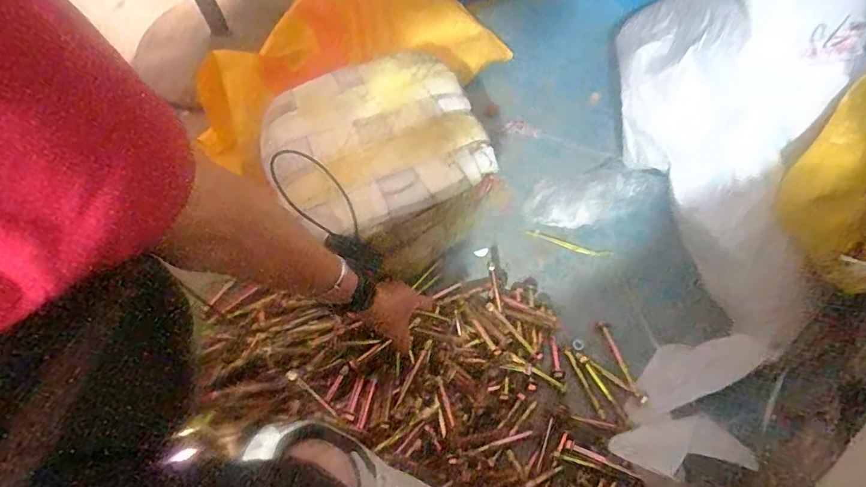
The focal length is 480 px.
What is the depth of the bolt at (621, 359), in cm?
67.4
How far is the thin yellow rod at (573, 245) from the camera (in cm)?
77.6
